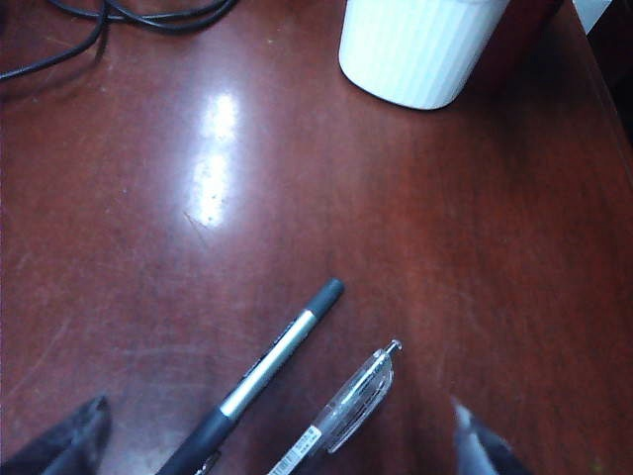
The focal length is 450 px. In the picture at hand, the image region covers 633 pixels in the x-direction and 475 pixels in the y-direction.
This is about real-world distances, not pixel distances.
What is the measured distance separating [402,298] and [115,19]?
254mm

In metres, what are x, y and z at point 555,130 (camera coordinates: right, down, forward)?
(0.156, -0.074, 0.306)

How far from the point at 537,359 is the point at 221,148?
0.665 ft

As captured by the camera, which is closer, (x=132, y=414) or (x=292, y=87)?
(x=132, y=414)

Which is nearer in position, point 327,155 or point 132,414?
point 132,414

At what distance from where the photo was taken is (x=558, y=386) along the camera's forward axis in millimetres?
220

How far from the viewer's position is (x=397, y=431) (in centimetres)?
19.9

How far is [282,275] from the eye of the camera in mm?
226

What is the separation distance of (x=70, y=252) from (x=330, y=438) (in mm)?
149

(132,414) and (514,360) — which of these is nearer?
(132,414)

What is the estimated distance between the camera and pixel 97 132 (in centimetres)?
25.1

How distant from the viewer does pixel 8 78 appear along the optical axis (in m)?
0.249

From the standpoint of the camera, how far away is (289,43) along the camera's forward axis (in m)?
0.309

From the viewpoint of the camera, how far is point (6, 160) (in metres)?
0.235

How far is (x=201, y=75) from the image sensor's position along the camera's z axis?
28.3 centimetres

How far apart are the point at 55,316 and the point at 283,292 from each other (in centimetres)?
10.2

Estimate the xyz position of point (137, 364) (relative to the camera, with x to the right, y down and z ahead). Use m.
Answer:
(-0.081, 0.055, 0.197)

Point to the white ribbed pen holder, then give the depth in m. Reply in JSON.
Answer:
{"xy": [421, 48], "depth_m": 0.254}
